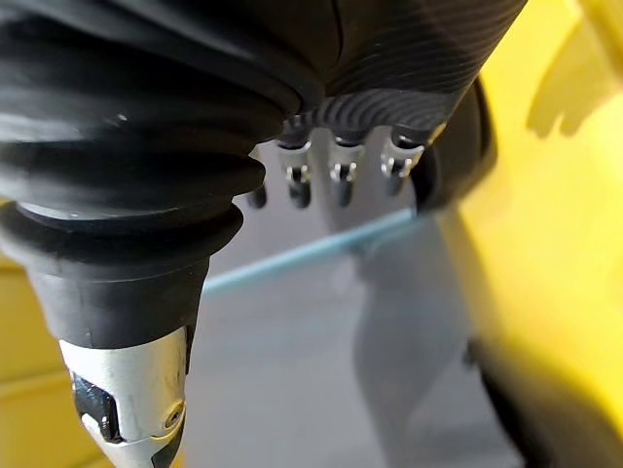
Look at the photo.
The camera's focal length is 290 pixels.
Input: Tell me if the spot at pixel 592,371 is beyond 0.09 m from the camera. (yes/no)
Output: yes
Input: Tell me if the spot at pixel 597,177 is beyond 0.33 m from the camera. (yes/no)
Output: no
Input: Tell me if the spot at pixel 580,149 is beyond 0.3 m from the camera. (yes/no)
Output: no
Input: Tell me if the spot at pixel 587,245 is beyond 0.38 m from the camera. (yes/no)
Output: no
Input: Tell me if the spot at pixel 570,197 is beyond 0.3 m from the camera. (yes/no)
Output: no
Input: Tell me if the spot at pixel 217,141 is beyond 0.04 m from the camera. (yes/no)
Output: yes
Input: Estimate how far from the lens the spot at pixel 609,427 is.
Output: ~0.137 m
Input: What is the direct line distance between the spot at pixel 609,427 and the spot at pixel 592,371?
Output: ~0.027 m
